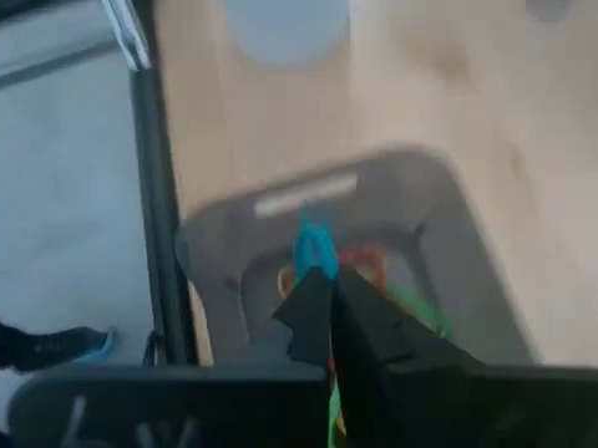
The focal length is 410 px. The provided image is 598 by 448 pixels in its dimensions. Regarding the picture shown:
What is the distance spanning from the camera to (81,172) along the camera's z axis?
29.15 inches

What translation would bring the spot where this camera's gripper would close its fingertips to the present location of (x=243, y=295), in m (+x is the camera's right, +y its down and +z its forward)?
(-0.043, 0.028, 0.151)

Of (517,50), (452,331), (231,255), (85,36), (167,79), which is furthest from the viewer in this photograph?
(85,36)

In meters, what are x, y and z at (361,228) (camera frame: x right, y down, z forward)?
(0.041, 0.003, 0.265)

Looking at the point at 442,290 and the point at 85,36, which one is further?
the point at 85,36

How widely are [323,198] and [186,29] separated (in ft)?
0.738

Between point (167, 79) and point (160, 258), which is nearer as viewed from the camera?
point (160, 258)

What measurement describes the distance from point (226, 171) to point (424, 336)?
0.246 m

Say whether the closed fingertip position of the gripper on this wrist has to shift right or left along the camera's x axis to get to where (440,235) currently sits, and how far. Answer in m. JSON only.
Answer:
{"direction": "right", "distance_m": 0.079}

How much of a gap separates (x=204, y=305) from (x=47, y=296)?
1.969ft

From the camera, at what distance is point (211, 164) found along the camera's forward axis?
30.0 centimetres

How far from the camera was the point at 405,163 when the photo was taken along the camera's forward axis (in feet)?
0.632

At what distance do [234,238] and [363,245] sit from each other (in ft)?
0.269

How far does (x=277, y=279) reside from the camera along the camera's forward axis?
25.7 centimetres

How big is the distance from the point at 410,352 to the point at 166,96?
31.7cm

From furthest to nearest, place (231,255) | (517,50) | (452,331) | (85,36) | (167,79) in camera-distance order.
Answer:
(85,36) > (167,79) > (517,50) > (231,255) > (452,331)

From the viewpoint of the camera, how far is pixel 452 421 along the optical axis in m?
0.044

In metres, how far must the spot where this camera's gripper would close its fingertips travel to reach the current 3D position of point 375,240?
0.159

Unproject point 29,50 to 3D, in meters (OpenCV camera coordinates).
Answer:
(-0.267, -0.172, 0.387)

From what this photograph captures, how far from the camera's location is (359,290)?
90 millimetres

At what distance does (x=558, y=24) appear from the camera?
29.4cm

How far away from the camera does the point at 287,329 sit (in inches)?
2.77

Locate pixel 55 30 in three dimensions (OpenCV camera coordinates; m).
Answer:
(-0.228, -0.182, 0.368)

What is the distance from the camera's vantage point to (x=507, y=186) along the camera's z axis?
26.2 centimetres

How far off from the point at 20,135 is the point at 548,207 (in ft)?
2.844

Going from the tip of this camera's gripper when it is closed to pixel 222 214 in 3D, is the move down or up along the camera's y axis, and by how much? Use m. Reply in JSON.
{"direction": "up", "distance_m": 0.023}
